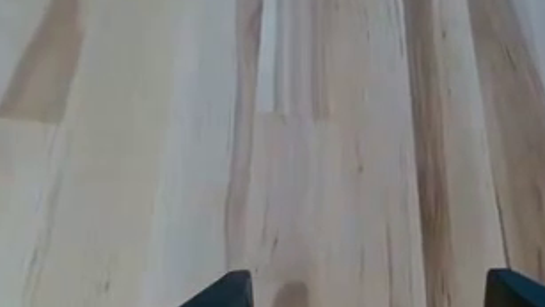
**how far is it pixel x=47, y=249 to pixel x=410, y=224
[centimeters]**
Roughly 17 centimetres.

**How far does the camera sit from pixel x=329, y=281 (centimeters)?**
Roughly 27 centimetres.

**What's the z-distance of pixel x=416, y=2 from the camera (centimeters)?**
Roughly 37 centimetres.

